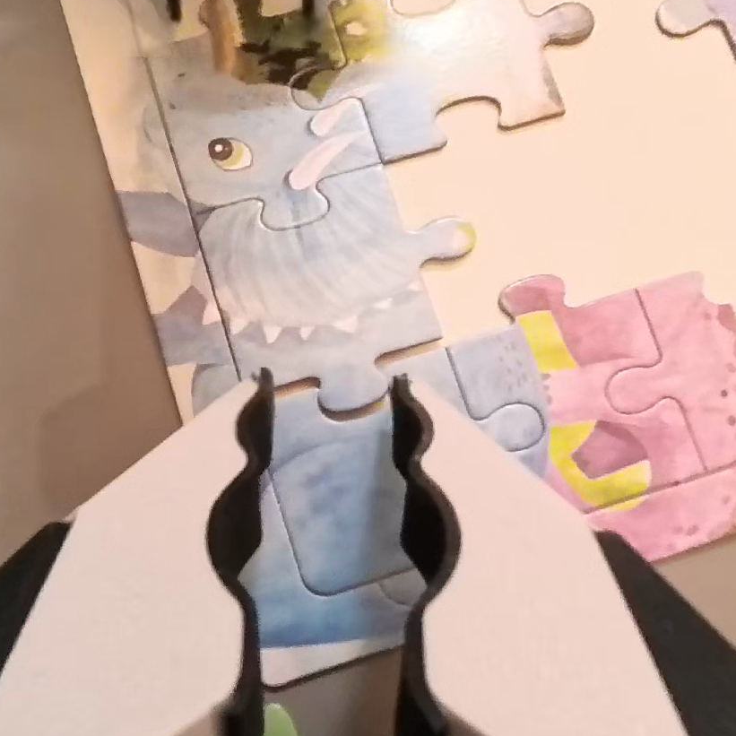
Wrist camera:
**Question:** Which is nearer in depth, the spot at pixel (557, 549) or the spot at pixel (340, 232)? Reply in plain English.
**Answer:** Closer: the spot at pixel (557, 549)

**Question:** How far from the spot at pixel (181, 212) is the spot at pixel (337, 296)? Reply in plain English.
**Answer:** Approximately 4.2 centimeters.

**Question:** Is it the spot at pixel (539, 682) or the spot at pixel (56, 157) that's farther from the camera? Reply in plain English.
**Answer:** The spot at pixel (56, 157) is further away.

**Question:** I need to know: is the spot at pixel (405, 385) over 20 centimeters from the camera? Write 1 for yes and 0 for no.
**Answer:** 0

**Question:** Taking depth into account, what's the distance between the spot at pixel (340, 232) and the spot at pixel (56, 157)? Reply in plain English.
**Answer:** I'd say 7.0 centimeters.

**Question:** Distance of the spot at pixel (181, 212) from the lens? Reply in plain English.
**Answer:** It's roughly 17.4 centimeters from the lens.

**Question:** Depth estimate for the spot at pixel (337, 296), please. Reply in plain English.
**Answer:** Maybe 17.1 centimeters.

